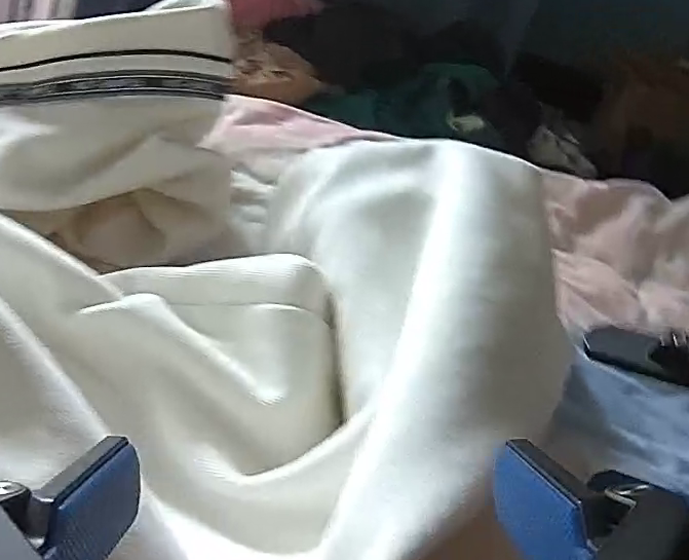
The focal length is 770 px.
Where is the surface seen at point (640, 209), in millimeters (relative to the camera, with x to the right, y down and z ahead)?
(311, -74, 763)

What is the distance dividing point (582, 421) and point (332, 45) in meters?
1.09

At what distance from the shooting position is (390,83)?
4.544 feet

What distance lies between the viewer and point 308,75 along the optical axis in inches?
51.03

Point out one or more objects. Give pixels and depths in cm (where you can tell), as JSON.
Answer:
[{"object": "bed", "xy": [673, 221], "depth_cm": 77.4}, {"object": "cream garment", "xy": [5, 293]}]

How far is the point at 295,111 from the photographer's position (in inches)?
27.22

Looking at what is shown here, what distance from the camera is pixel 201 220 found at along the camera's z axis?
41.2cm

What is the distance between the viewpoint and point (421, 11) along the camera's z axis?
1.70 m

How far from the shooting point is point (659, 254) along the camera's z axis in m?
0.73

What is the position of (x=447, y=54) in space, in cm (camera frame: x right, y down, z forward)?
(20.4, -44.3, 146.1)

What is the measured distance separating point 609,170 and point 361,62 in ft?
1.92

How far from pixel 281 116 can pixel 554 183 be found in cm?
28.2

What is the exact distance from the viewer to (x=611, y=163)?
1569 mm

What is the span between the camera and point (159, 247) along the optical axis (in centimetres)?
40.4
